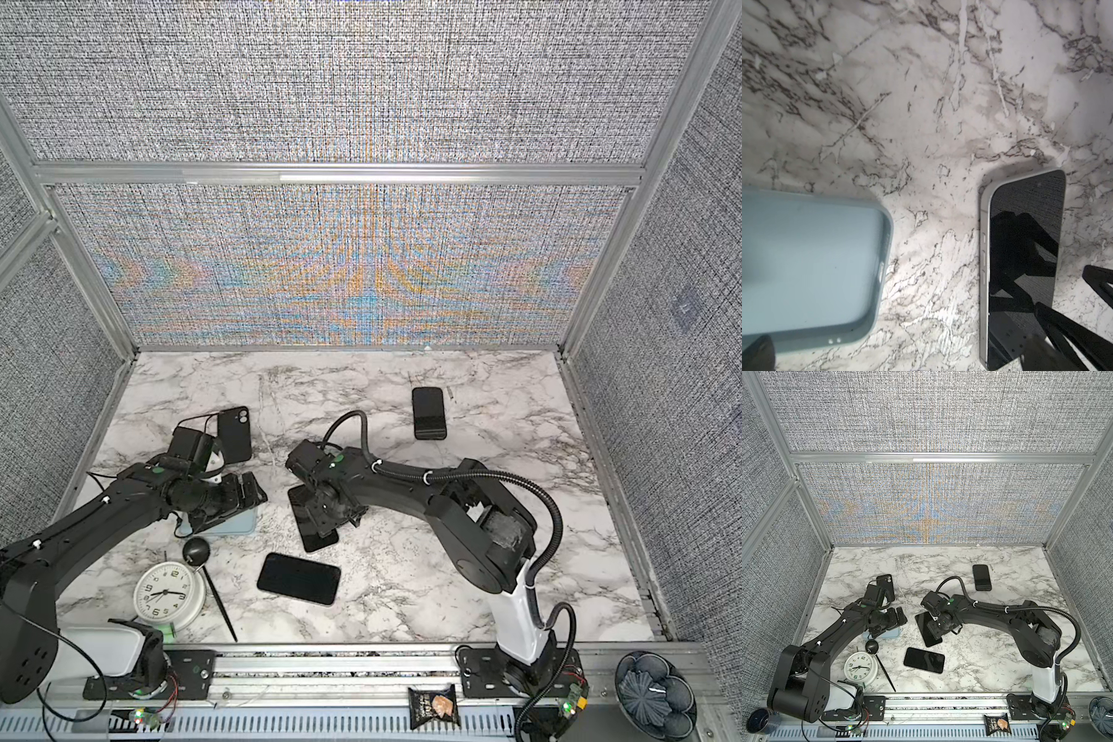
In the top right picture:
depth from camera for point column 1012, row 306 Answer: Estimated at 197 mm.
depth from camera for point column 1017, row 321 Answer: Estimated at 204 mm.
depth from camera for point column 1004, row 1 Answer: Estimated at 154 mm.
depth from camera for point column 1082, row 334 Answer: Estimated at 172 mm.
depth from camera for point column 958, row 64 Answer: Estimated at 146 mm.
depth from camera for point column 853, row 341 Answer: Estimated at 131 mm.
